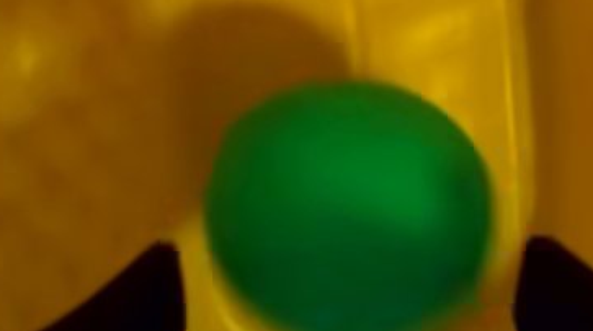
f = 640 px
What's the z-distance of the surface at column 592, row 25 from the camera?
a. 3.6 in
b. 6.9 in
b
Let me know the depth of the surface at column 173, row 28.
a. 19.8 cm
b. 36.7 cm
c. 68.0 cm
a
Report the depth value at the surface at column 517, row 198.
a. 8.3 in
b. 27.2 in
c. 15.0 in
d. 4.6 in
a
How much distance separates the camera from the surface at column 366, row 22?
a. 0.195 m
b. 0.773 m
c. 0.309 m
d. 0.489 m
a
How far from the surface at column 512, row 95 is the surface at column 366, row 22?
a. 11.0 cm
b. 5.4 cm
b
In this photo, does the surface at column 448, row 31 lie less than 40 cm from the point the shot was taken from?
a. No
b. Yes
b
